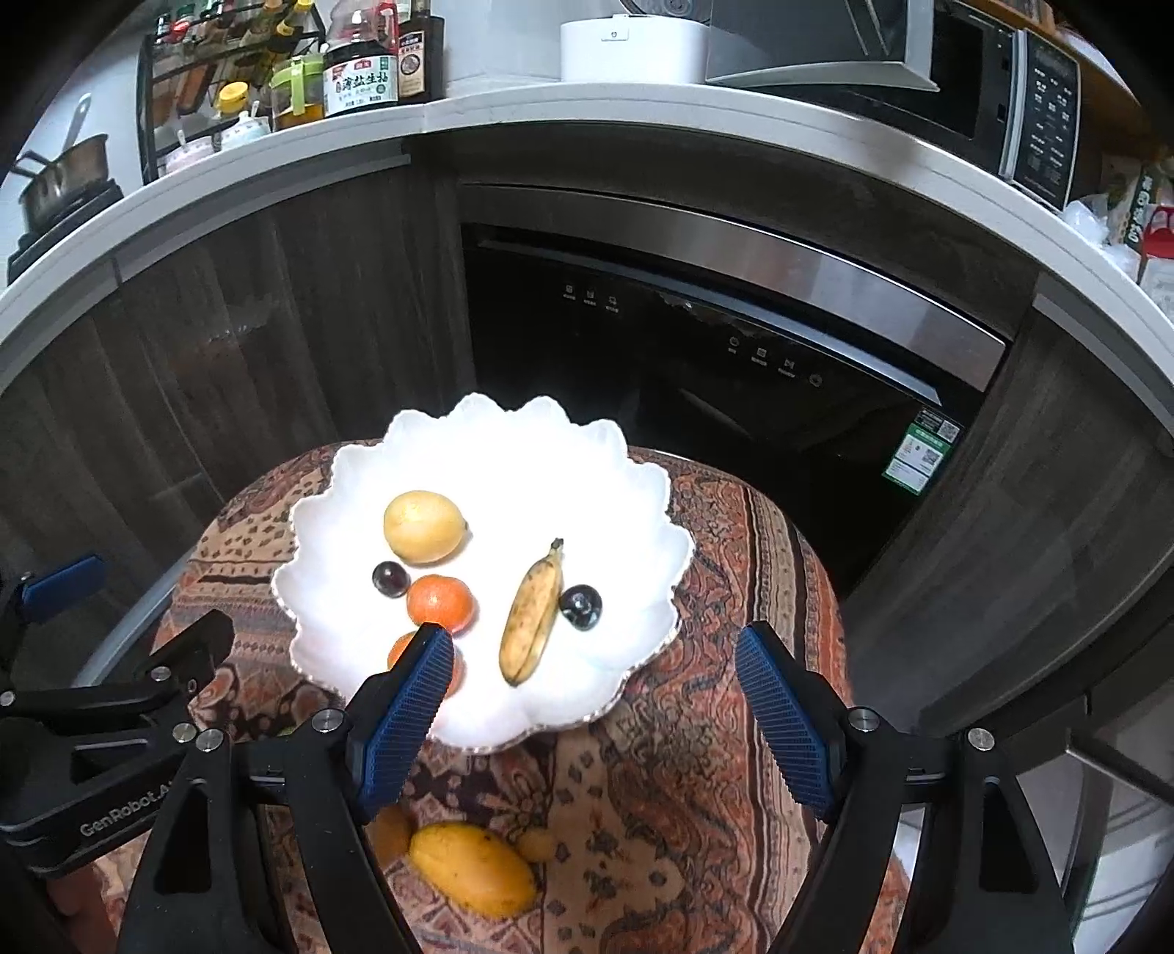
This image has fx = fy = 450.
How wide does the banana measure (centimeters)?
2.9
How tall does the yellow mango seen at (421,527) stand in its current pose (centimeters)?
5.6
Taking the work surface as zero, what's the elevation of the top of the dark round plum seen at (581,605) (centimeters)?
2.9
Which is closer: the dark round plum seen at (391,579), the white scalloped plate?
dark round plum
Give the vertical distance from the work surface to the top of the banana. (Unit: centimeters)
3.1
